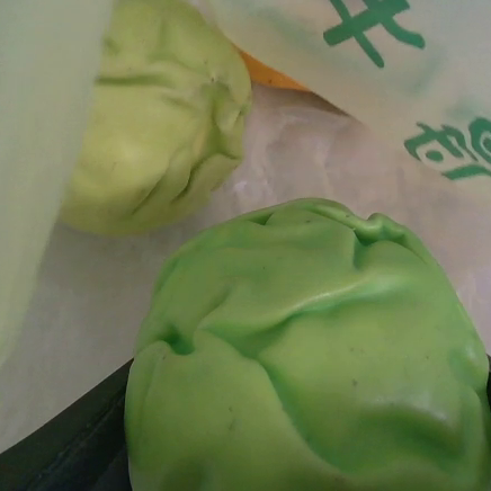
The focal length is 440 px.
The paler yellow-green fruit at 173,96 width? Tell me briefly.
The physical width of the paler yellow-green fruit at 173,96 comes out to 44 mm.

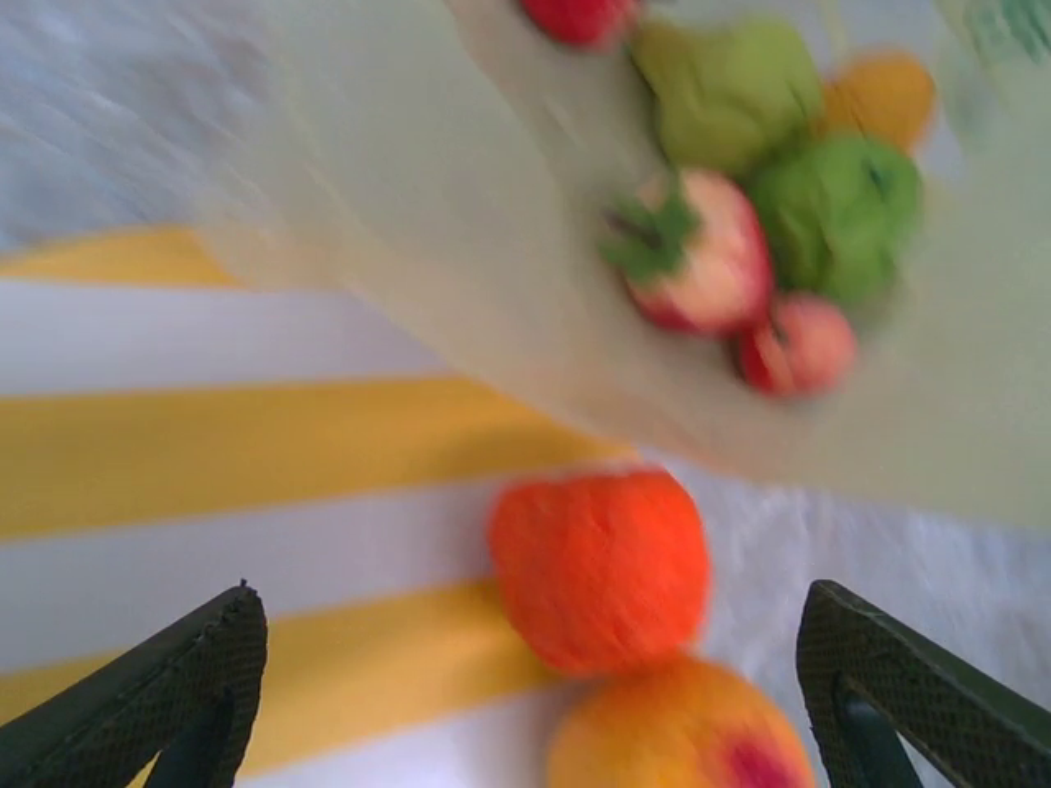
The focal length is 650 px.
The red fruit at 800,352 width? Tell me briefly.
The physical width of the red fruit at 800,352 comes out to 43 mm.

